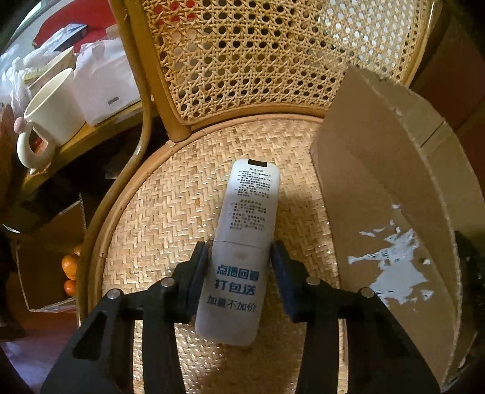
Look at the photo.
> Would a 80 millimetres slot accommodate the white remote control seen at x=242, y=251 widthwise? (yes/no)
yes
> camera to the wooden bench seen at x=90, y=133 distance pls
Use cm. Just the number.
18.2
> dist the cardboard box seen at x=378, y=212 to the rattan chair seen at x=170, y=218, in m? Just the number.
0.157
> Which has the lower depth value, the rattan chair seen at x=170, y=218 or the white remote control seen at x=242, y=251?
white remote control
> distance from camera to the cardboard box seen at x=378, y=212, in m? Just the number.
0.094
